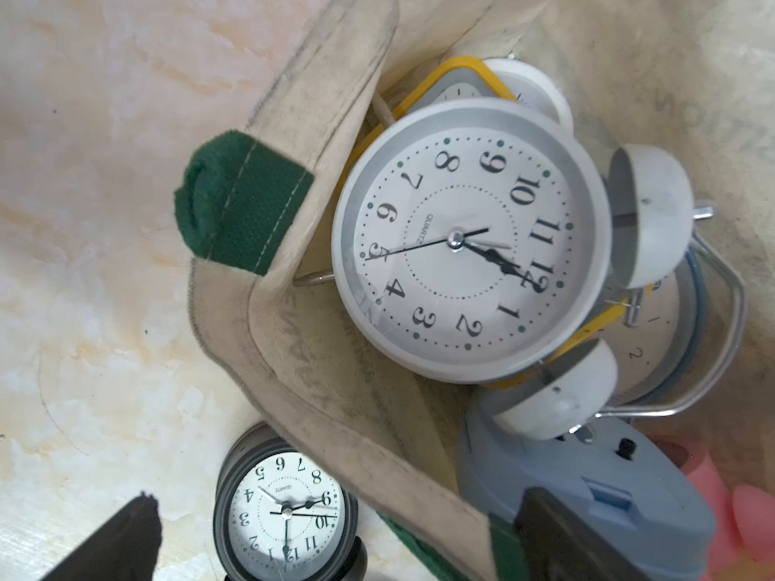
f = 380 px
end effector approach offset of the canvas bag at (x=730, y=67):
12.5 centimeters.
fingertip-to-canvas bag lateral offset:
Right by 16.6 centimeters.
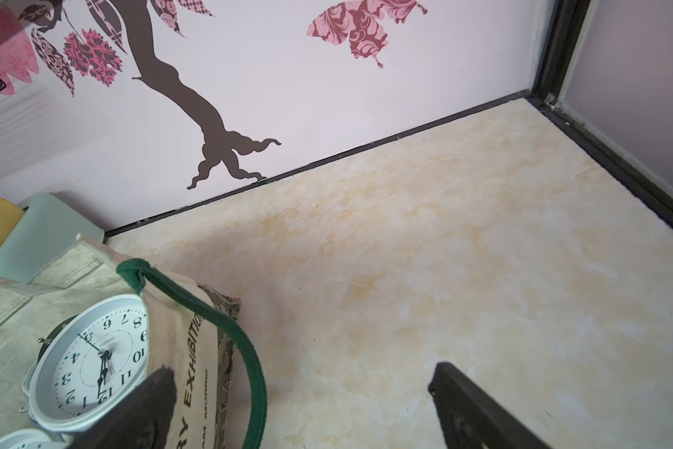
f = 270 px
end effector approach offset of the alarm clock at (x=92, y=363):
9.3 centimeters.
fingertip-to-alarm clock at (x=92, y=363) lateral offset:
Left by 18.3 centimeters.
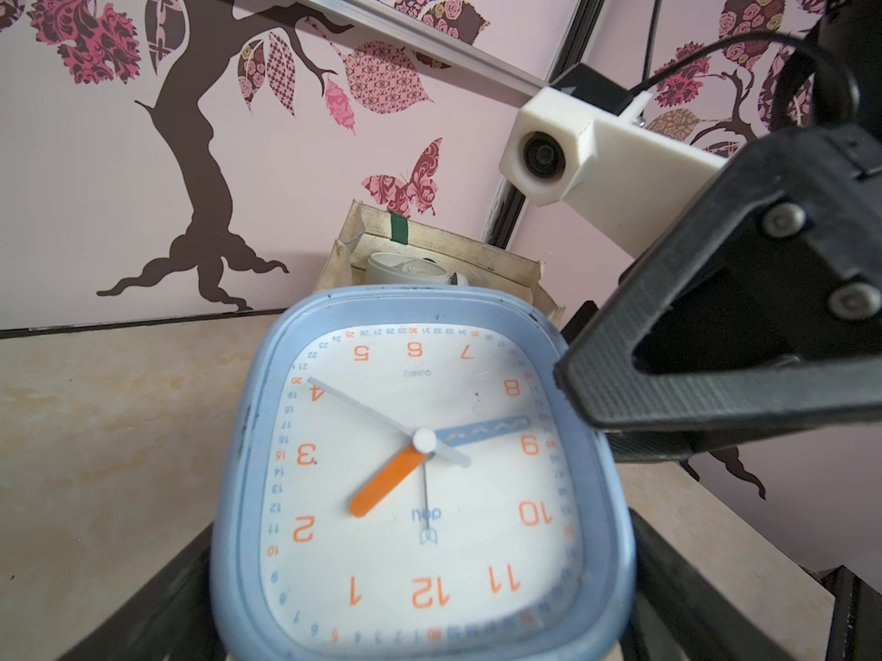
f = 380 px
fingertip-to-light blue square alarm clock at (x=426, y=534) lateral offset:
Right by 0.2 centimeters.
